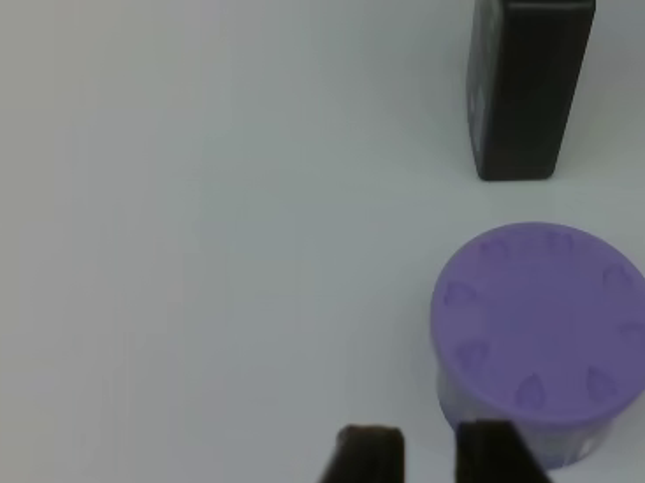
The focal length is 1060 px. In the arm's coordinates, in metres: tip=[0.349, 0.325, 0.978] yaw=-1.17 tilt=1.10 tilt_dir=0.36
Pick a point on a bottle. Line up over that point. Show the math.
Bottle: pixel (535, 13)
Going straight down, the gripper lands: below the image
Offset right in the image ≈ 0.054 m
Offset up in the image ≈ 0.229 m
Image right, in the arm's axes = (cos(yaw), sin(yaw)) = (cos(-1.17), sin(-1.17)) = (0.390, -0.921)
Image up, in the arm's axes = (-sin(yaw), cos(yaw)) = (0.921, 0.390)
Move = offset right × image right + offset up × image up = 0.054 × (0.390, -0.921) + 0.229 × (0.921, 0.390) = (0.232, 0.040) m
New position = tip + move = (0.349, 0.325) + (0.232, 0.040) = (0.581, 0.365) m
Distance to move = √(0.232² + 0.040²) = 0.235 m
Lined up before the move (within 0.02 m)? 0.235 ≥ 0.02, so no
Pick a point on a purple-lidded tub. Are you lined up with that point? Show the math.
Purple-lidded tub: pixel (545, 324)
Going straight down, the gripper lands: below the image
Offset right in the image ≈ 0.058 m
Offset up in the image ≈ 0.137 m
Image right, in the arm's axes = (cos(yaw), sin(yaw)) = (cos(-1.17), sin(-1.17)) = (0.390, -0.921)
Image up, in the arm's axes = (-sin(yaw), cos(yaw)) = (0.921, 0.390)
Move = offset right × image right + offset up × image up = 0.058 × (0.390, -0.921) + 0.137 × (0.921, 0.390) = (0.149, 0.000) m
New position = tip + move = (0.349, 0.325) + (0.149, 0.000) = (0.498, 0.325) m
Distance to move = √(0.149² + 0.000²) = 0.149 m
Lined up (within 0.02 m)? 0.149 ≥ 0.02, so no
